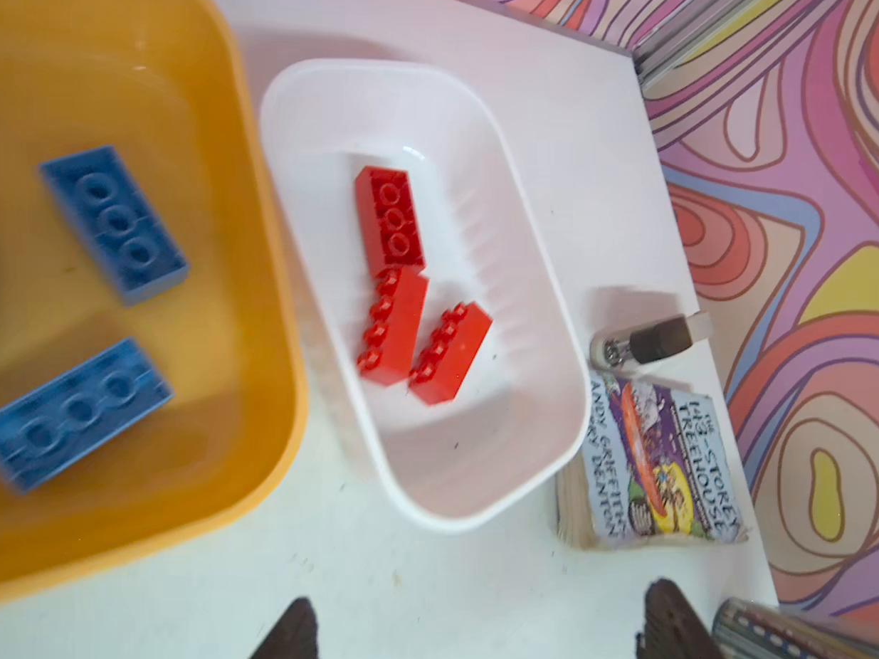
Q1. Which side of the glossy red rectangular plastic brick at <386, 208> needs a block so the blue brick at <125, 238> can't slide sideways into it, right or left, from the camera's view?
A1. left

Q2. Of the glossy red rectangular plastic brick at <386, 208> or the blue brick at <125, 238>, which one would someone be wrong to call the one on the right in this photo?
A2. the blue brick

